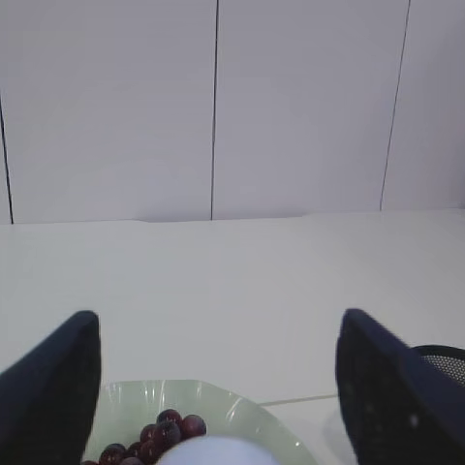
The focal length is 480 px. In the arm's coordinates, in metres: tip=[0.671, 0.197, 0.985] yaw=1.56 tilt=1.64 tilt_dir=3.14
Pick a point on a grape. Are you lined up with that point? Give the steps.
Grape: at (193, 425)
Spot straight below the gripper: (211, 446)
Error right in the picture ~ -0.006 m
Error up in the picture ~ 0.166 m
Picture right, in the arm's axes = (cos(yaw), sin(yaw)) = (cos(1.56), sin(1.56)) = (0.011, 1.000)
Picture up, in the arm's axes = (-sin(yaw), cos(yaw)) = (-1.000, 0.011)
Move = error right * picture right + error up * picture up = -0.006 * (0.011, 1.000) + 0.166 * (-1.000, 0.011) = (-0.166, -0.004) m
New position = tip + move = (0.671, 0.197) + (-0.166, -0.004) = (0.505, 0.193) m
Distance to move = sqrt((-0.166)**2 + (-0.004)**2) = 0.166 m
Lined up (within 0.02 m)? 0.166 >= 0.02, so no
